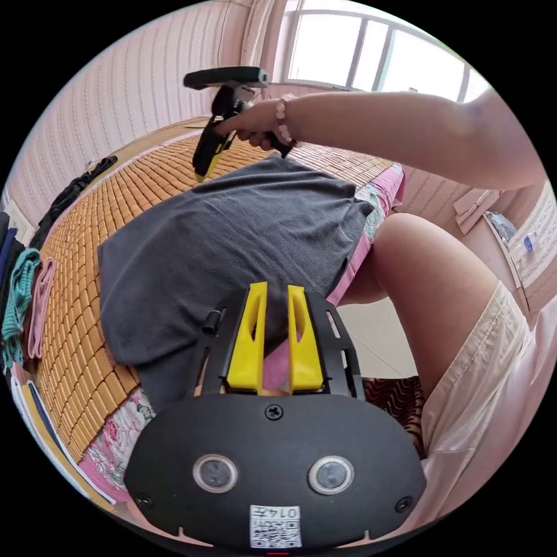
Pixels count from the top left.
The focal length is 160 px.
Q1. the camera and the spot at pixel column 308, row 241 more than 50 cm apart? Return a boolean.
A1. false

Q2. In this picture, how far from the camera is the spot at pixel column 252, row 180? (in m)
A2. 0.284 m

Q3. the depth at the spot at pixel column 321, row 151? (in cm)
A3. 45.3 cm

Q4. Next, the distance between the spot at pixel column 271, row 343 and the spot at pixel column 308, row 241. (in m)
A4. 0.145 m

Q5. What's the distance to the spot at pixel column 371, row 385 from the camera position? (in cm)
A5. 26.7 cm

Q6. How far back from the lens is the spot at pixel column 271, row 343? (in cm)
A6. 16.7 cm

